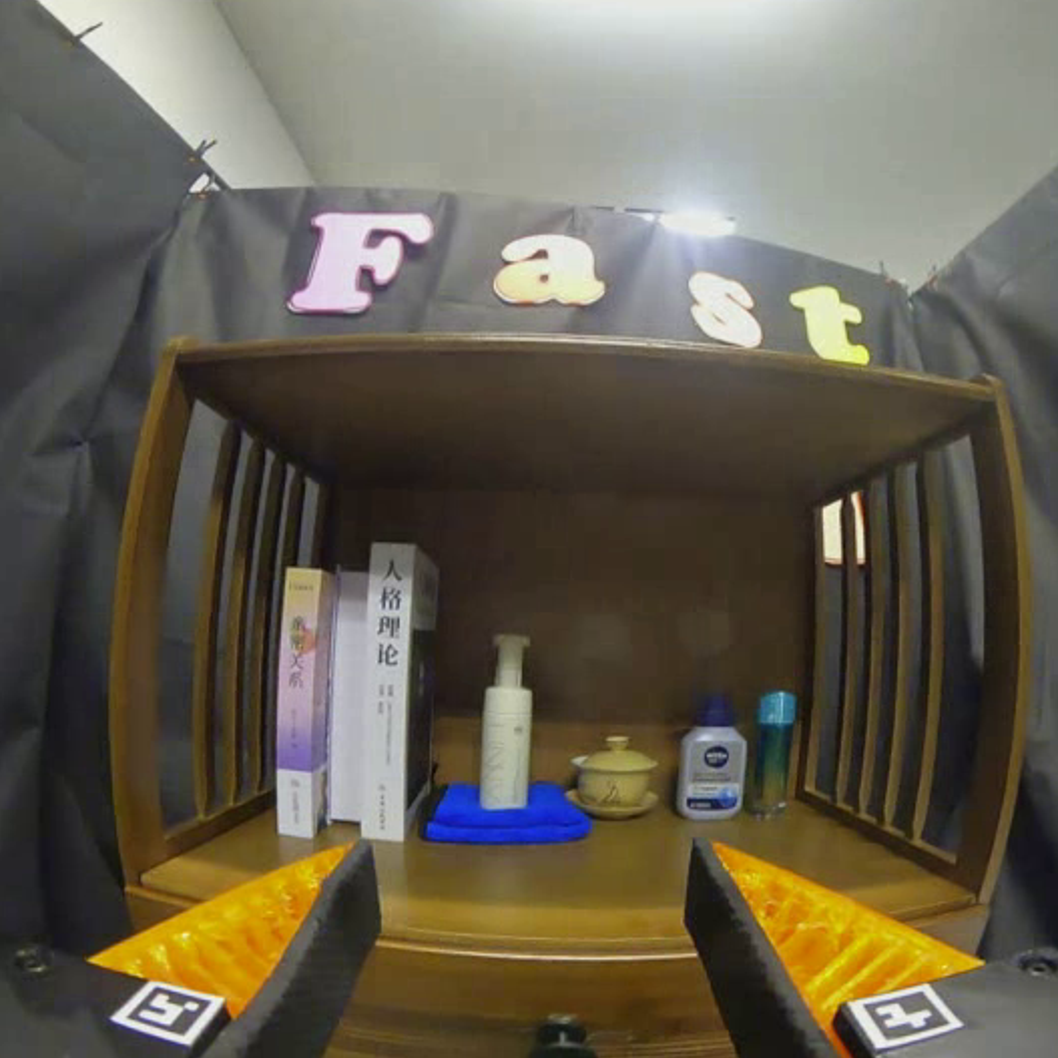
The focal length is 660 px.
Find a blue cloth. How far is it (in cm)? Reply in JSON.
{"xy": [460, 822], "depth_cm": 48.6}
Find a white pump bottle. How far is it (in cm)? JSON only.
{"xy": [504, 701], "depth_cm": 56.4}
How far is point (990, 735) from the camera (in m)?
0.344
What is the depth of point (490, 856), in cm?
45.5
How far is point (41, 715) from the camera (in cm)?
72.8
